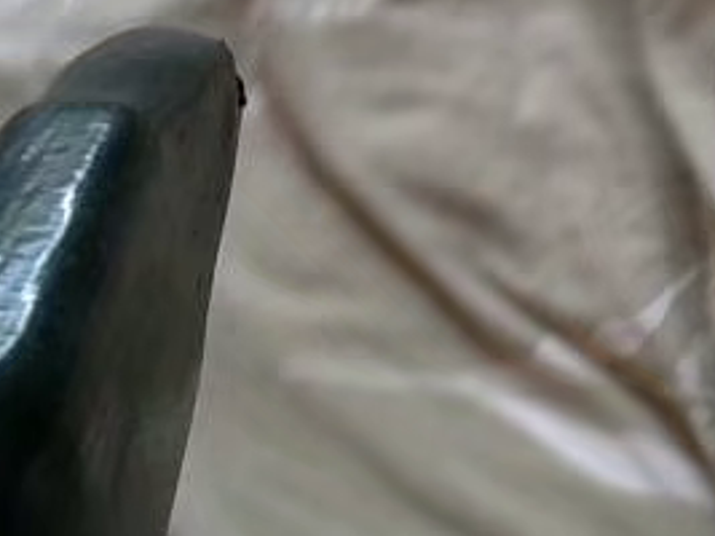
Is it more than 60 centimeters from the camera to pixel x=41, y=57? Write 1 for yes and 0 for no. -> 0
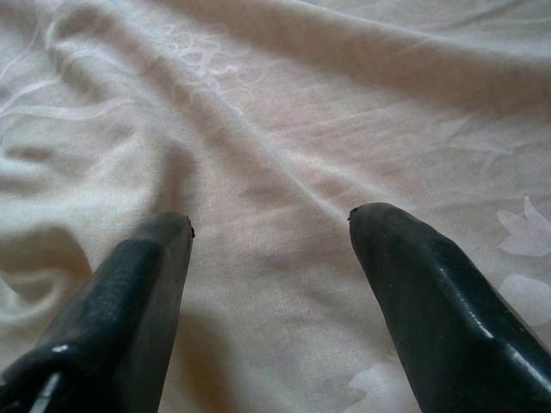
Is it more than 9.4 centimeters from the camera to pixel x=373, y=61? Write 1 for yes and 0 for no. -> 1
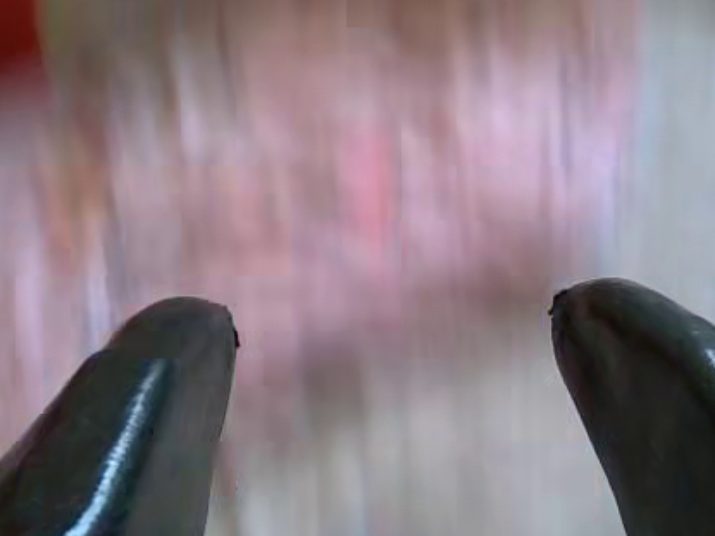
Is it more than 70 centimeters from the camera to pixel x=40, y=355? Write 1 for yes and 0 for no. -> 0
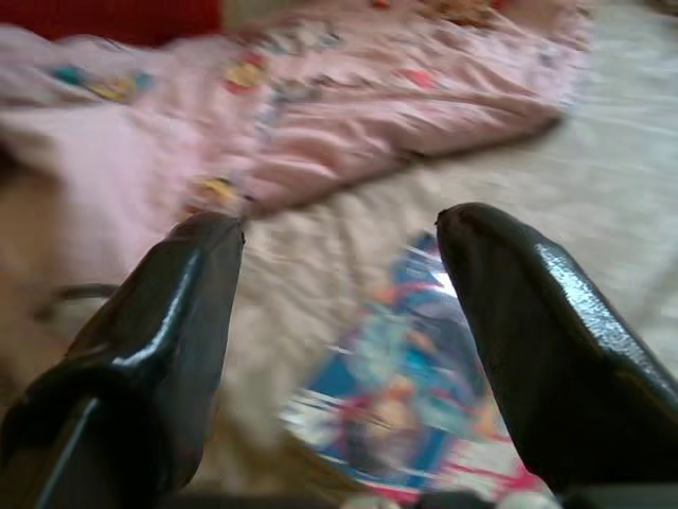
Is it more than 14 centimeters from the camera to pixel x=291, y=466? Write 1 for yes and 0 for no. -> 1
